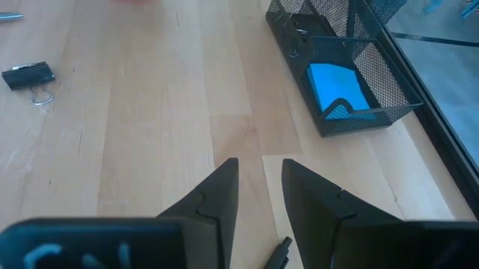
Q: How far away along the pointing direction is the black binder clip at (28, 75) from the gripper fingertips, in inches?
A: 4.7 inches.
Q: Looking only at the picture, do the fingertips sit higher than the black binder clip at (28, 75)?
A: No.
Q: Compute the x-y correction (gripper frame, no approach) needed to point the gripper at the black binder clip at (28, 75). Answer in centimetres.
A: 19.5 centimetres to the left and 2.9 centimetres up.
